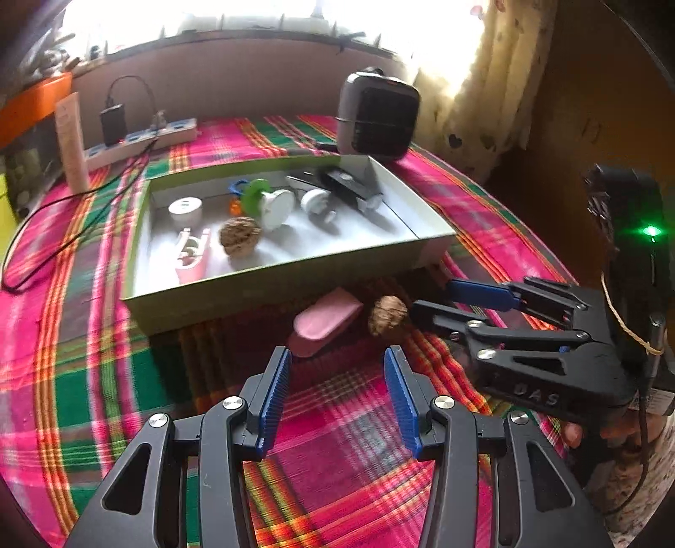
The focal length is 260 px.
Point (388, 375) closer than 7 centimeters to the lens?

No

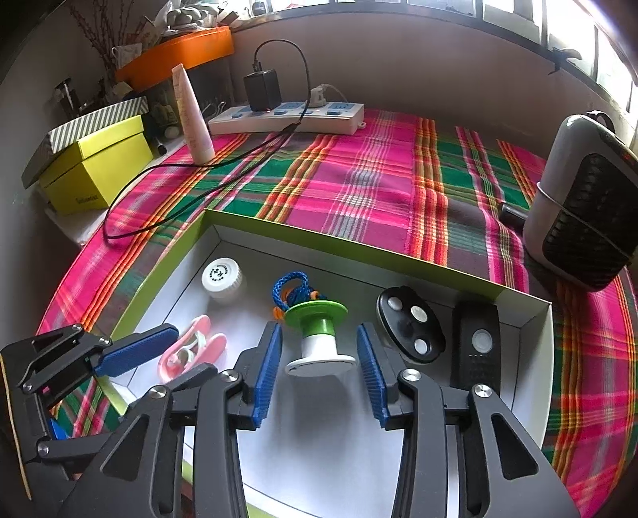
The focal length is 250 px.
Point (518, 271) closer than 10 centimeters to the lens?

No

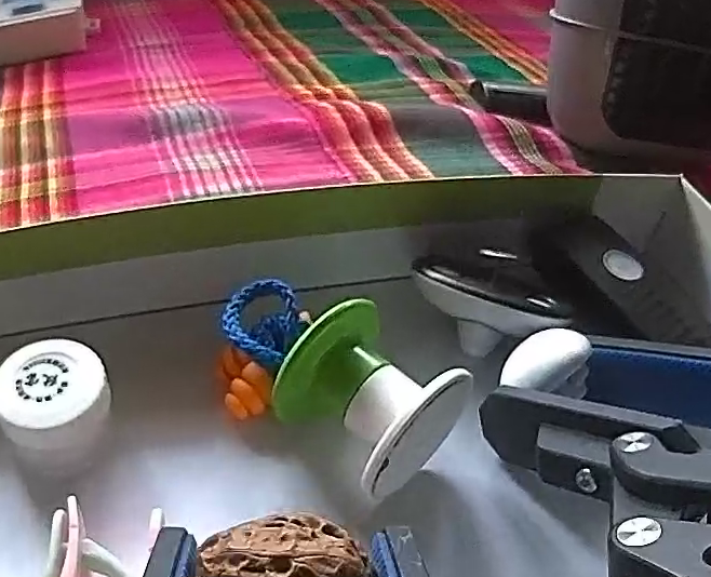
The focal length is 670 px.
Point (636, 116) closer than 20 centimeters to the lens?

No

